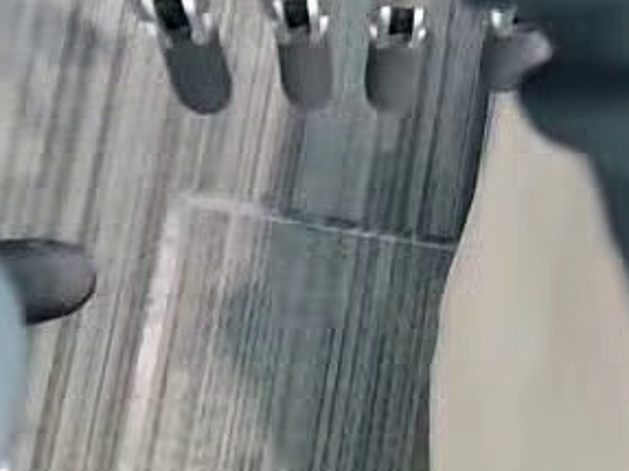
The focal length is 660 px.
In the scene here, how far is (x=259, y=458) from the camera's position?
622 millimetres

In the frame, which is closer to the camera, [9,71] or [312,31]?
[312,31]

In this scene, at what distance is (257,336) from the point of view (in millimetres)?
610

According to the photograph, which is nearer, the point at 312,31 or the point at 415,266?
the point at 312,31

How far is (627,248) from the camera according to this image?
72 millimetres

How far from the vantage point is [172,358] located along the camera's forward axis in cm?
59.2

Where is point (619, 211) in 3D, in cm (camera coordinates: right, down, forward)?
(3.3, -0.3, 6.9)

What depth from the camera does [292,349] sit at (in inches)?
24.38

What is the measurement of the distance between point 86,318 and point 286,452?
0.704 ft

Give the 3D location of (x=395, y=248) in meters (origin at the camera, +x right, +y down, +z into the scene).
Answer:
(0.079, 0.012, 0.637)

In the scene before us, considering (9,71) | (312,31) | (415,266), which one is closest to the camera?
(312,31)

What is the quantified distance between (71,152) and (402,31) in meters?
0.456

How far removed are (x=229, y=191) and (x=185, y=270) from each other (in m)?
0.077

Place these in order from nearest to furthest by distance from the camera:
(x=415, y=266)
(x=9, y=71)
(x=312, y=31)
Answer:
(x=312, y=31) → (x=9, y=71) → (x=415, y=266)

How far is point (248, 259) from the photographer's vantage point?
601mm

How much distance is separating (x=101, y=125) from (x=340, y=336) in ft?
0.927

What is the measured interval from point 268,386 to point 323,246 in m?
0.134

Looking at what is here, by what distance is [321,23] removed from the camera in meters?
0.158

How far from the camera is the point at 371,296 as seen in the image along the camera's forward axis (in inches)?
25.02

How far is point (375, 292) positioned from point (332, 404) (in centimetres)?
11.0

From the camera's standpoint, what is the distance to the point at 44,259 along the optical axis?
0.507 m

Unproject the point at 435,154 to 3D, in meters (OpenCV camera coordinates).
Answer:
(0.118, -0.080, 0.639)
